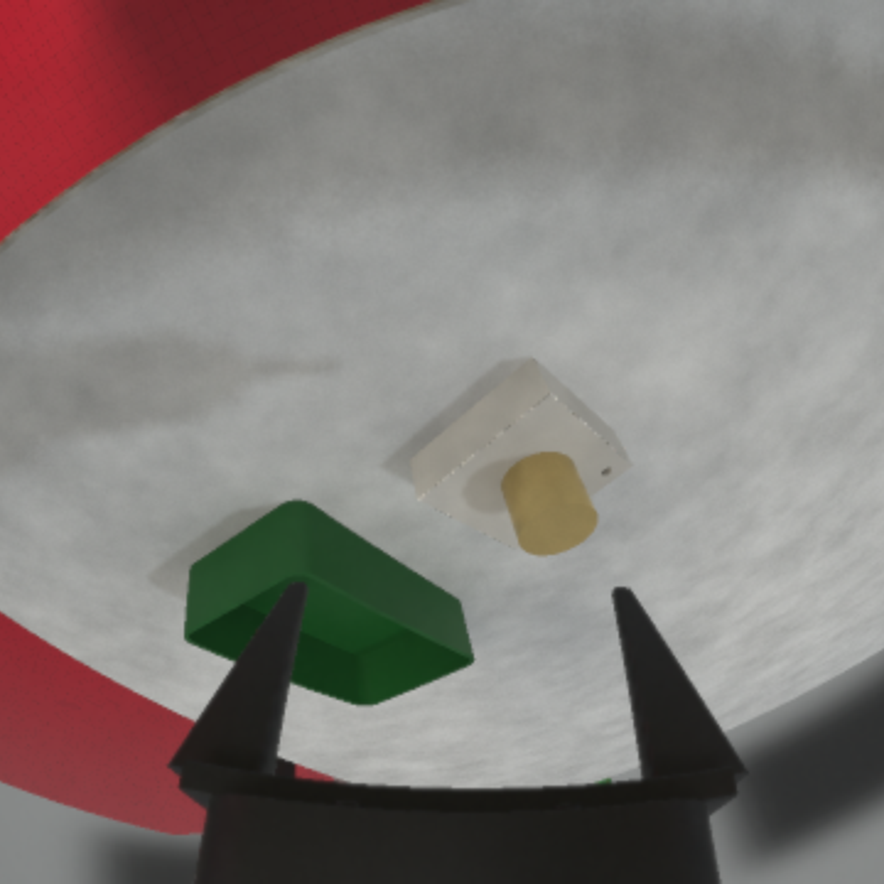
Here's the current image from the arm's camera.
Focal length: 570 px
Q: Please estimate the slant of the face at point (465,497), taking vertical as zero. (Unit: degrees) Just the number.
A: 90
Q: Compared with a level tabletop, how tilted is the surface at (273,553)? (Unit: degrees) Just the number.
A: 90
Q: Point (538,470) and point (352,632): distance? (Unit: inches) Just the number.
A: 6.6
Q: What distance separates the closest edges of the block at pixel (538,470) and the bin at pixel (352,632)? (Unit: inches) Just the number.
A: 1.8
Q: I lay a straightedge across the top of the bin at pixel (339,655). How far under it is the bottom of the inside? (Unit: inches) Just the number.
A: 1.3
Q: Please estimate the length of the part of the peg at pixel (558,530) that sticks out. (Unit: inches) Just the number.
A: 1.0
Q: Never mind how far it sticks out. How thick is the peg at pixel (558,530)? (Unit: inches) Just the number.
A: 1.2
